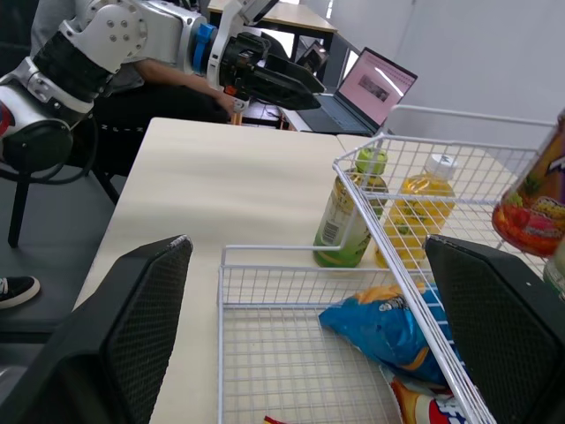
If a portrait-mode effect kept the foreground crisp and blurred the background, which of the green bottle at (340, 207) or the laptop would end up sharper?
The green bottle.
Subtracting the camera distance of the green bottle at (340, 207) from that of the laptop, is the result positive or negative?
Positive.
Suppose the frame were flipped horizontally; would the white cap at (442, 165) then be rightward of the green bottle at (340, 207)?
No.
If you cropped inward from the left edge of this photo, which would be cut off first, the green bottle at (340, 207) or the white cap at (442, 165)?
The green bottle.
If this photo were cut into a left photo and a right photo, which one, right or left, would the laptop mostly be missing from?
Left.
